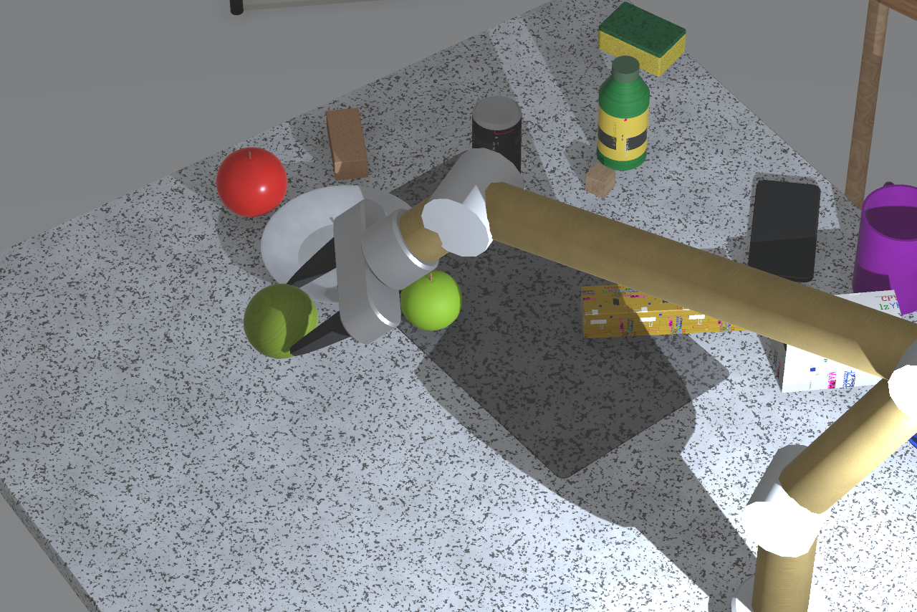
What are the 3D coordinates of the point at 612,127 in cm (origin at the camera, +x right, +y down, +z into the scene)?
(16.9, -19.5, 326.6)

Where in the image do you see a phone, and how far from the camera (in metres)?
(785, 229), 3.232 metres

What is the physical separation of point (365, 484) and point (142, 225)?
1.470ft

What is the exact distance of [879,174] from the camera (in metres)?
4.35

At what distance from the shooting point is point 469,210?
274.5 centimetres

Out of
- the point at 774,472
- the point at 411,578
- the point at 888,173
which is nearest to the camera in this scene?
the point at 774,472

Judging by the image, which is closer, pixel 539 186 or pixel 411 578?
pixel 411 578

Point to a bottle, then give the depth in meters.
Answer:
(622,117), 3.250 meters

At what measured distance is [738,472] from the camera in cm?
300.6

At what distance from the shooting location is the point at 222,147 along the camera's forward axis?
4.40 metres

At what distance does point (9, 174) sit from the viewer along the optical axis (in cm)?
436.0

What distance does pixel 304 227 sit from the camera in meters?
3.23

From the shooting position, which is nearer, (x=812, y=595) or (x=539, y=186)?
(x=812, y=595)

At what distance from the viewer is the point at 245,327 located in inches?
113.98

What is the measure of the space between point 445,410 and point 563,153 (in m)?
0.41

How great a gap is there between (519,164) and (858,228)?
37.7 cm

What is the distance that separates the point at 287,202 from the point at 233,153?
79mm

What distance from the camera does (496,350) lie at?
3.12 m

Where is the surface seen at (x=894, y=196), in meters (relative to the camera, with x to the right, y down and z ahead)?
(0.460, -0.115, 3.142)
